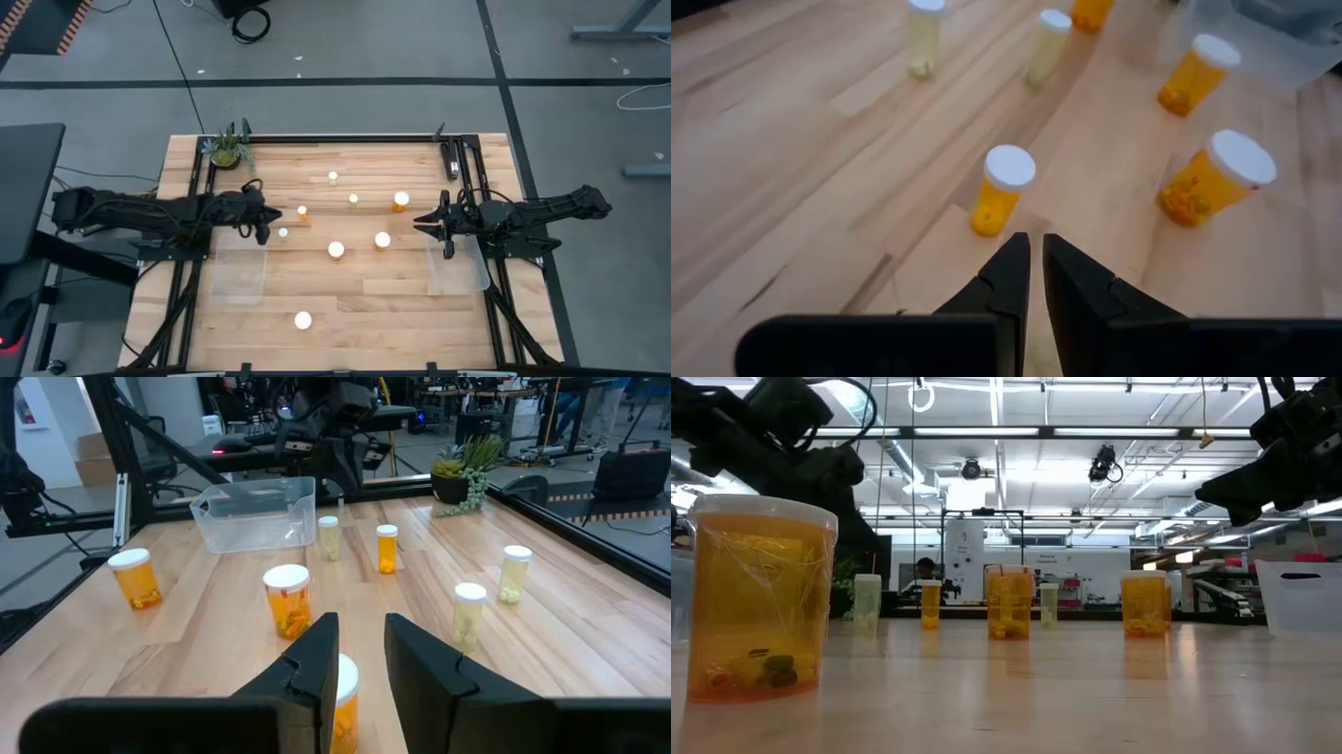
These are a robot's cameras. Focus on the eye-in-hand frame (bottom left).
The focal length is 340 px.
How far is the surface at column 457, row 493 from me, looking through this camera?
Approximately 65.4 centimeters.

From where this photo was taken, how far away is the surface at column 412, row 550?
It's about 51.1 centimeters away.

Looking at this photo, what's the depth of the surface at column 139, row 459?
It's roughly 68.0 centimeters from the lens.

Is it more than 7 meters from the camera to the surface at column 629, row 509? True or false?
false

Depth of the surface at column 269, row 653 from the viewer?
Somewhere near 33.4 centimeters.

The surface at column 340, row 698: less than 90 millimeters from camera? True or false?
false

